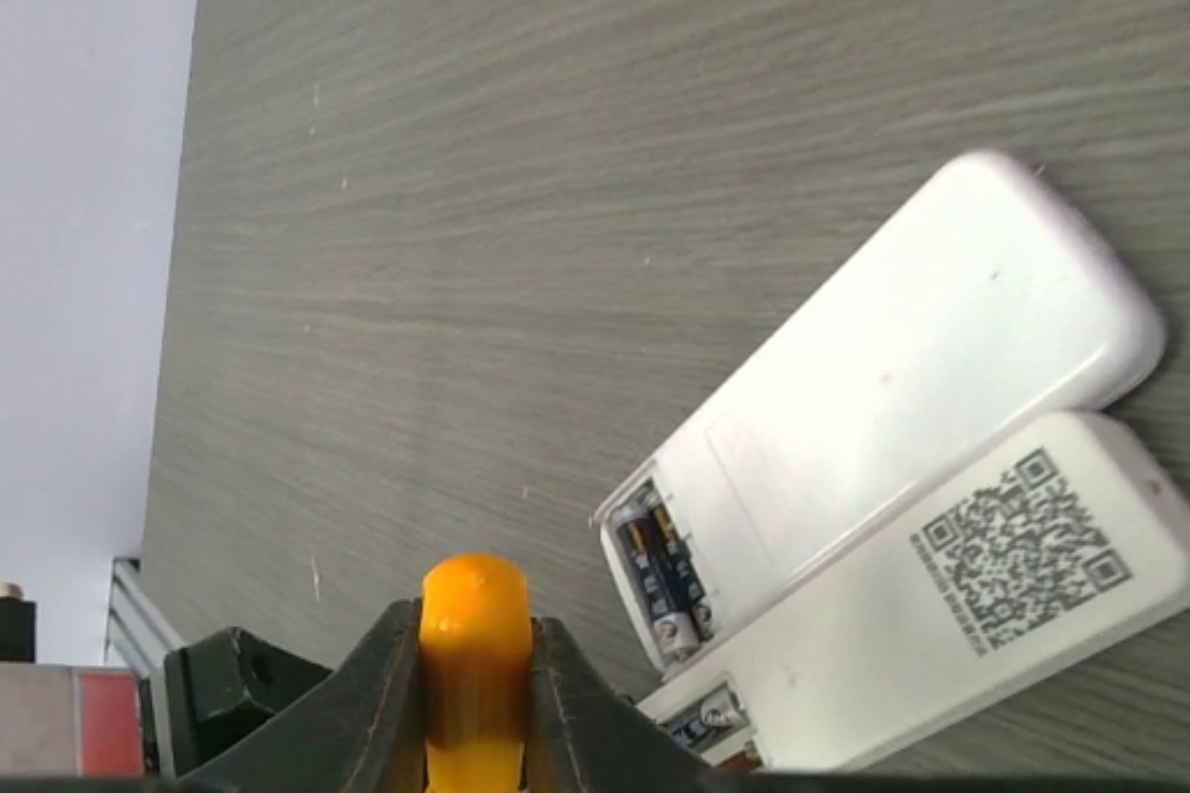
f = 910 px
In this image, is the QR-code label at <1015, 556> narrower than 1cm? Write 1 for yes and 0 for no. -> 0
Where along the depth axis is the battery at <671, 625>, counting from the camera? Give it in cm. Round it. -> Somewhere near 23cm.
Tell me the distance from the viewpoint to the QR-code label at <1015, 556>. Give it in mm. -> 154mm, roughly.
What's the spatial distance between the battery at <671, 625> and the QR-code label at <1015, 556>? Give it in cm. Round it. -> It's about 9cm.
